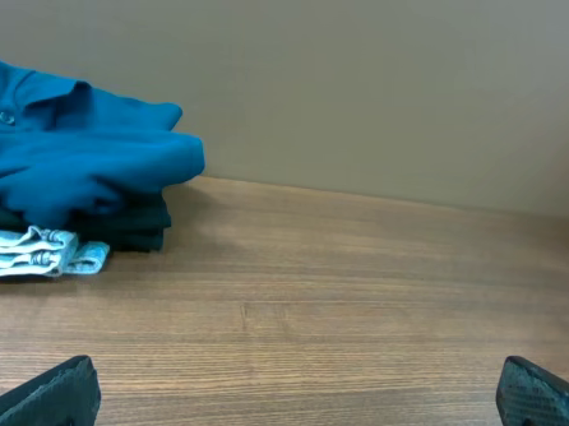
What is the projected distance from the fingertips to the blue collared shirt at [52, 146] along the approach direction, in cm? 28.2
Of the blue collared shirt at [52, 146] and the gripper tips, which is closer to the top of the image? the blue collared shirt at [52, 146]
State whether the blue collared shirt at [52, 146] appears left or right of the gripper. left
